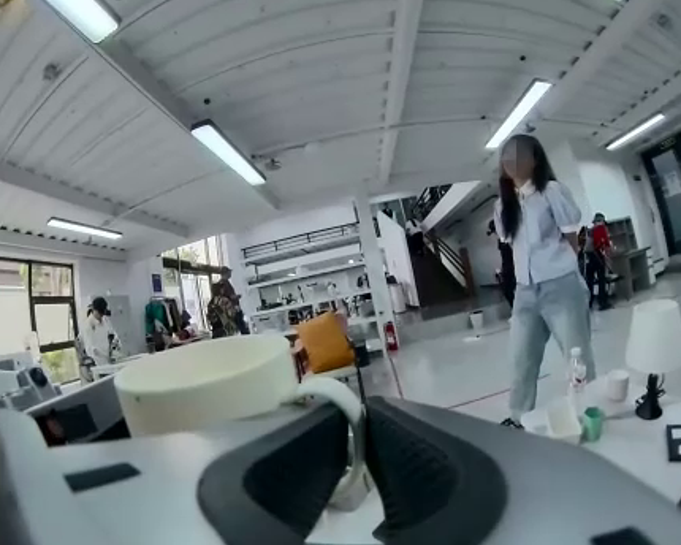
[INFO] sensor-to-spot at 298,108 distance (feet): 7.1
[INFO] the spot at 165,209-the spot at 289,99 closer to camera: spot at 289,99
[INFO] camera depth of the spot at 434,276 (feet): 19.7
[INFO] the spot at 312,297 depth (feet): 12.1
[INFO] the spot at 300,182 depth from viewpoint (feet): 12.4
